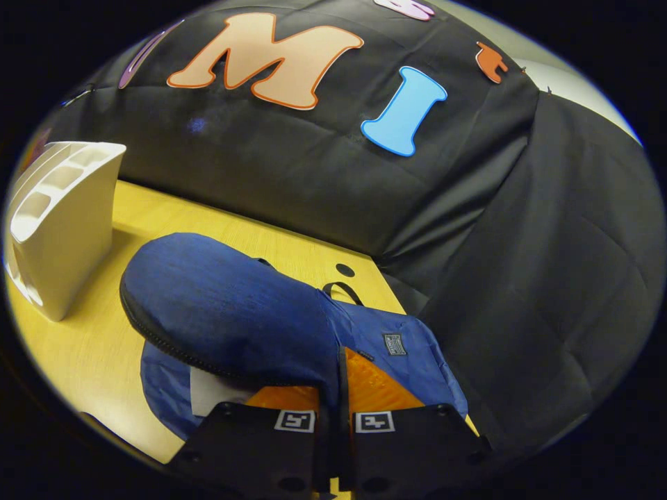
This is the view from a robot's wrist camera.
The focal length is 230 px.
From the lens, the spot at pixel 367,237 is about 66 cm away.
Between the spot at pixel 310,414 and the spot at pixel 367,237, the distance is 62 cm.
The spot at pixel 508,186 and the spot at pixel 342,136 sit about 69 cm from each other.
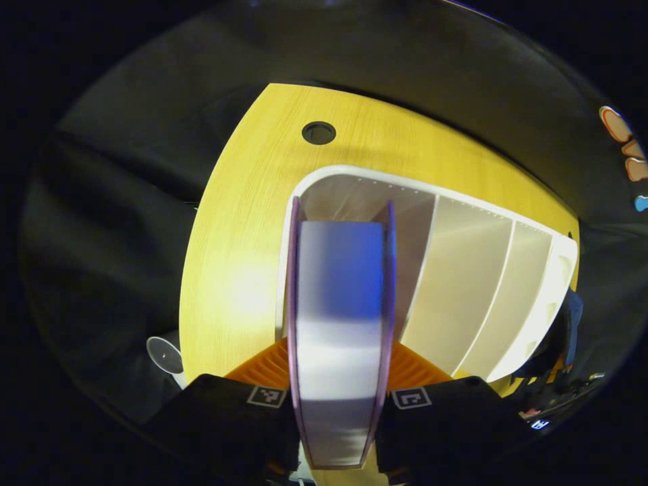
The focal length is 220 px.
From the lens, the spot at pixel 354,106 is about 31 cm away.
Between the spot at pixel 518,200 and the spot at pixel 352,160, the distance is 41 cm.
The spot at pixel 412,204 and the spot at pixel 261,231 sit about 21 cm from each other.
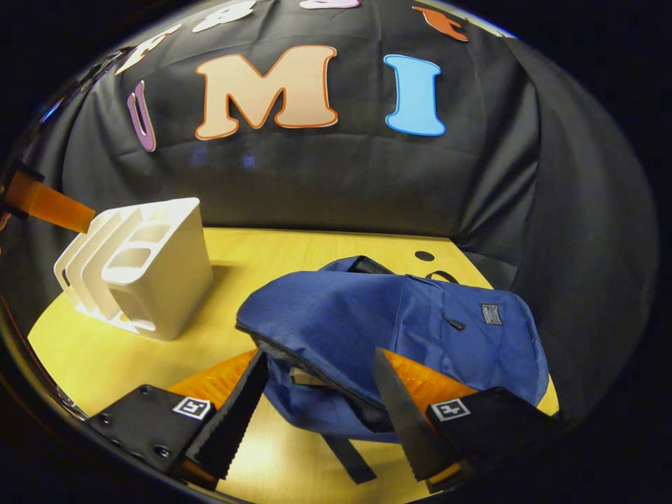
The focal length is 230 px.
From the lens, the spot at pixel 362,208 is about 62 cm away.
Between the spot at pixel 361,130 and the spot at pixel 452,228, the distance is 43 cm.
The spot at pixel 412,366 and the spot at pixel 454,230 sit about 65 cm from each other.
